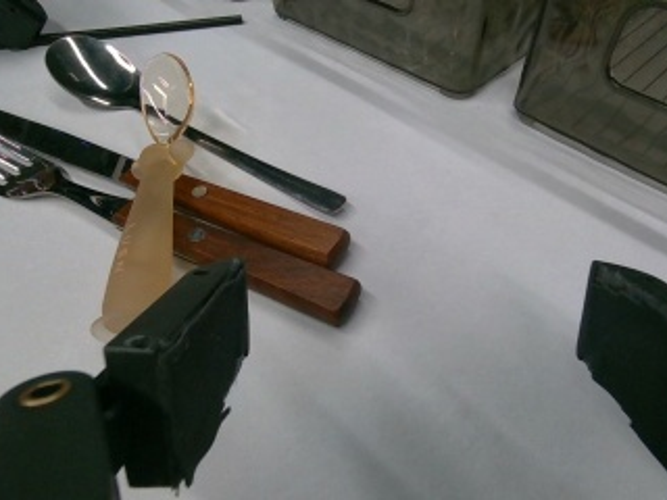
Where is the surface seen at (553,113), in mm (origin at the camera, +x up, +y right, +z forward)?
(59, 95, 188)

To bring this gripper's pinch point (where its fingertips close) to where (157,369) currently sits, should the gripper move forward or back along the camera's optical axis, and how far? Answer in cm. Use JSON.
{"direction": "back", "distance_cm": 5.2}

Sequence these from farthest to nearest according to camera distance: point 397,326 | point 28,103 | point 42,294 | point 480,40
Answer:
point 28,103 → point 480,40 → point 42,294 → point 397,326

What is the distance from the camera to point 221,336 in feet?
0.251

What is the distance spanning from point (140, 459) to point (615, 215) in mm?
173

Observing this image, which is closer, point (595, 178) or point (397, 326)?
point (397, 326)

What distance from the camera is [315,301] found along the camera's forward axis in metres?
0.142

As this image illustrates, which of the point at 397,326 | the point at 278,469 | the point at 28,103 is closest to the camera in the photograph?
the point at 278,469

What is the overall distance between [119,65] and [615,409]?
25.7cm

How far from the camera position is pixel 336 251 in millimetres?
154

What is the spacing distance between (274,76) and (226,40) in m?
0.053

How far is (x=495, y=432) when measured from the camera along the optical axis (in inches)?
4.76

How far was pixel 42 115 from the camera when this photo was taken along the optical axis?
0.236 metres

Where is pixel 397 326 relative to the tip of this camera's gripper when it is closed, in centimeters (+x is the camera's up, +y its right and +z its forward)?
(-1.8, 0.3, 3.3)

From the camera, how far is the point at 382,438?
0.123 meters

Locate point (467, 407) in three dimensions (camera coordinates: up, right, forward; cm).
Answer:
(-4.5, 3.8, 12.6)

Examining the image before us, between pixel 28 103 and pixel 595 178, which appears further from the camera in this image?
pixel 28 103

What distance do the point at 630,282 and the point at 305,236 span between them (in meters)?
0.102

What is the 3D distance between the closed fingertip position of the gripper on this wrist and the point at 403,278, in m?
0.045

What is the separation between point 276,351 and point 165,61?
0.438ft

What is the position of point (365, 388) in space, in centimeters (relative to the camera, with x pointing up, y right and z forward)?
(-4.1, 1.0, 13.2)

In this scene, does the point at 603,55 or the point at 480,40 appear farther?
the point at 480,40

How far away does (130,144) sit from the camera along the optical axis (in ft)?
0.704

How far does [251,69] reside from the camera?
0.816 ft

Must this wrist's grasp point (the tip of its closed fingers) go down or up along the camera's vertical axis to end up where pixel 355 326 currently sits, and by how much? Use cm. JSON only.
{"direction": "down", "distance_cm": 1.8}

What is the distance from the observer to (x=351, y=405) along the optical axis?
130mm

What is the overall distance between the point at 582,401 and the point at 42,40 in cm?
34.0
